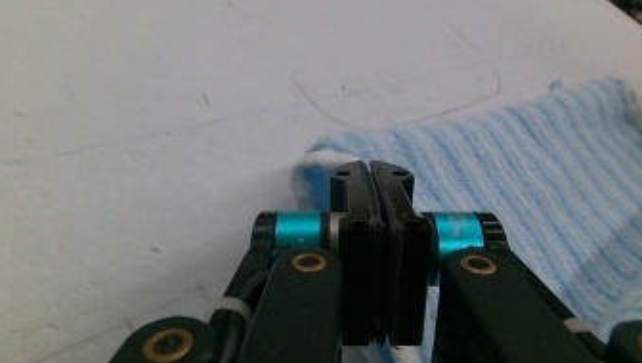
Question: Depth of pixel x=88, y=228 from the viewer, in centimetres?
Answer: Around 11.4 cm

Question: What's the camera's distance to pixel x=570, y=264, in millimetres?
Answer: Around 169 mm

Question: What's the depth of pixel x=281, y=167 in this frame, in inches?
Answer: Around 5.9 in

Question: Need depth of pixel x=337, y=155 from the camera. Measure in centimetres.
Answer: Around 14.8 cm

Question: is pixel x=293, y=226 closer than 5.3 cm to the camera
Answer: No

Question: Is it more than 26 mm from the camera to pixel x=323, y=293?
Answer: Yes

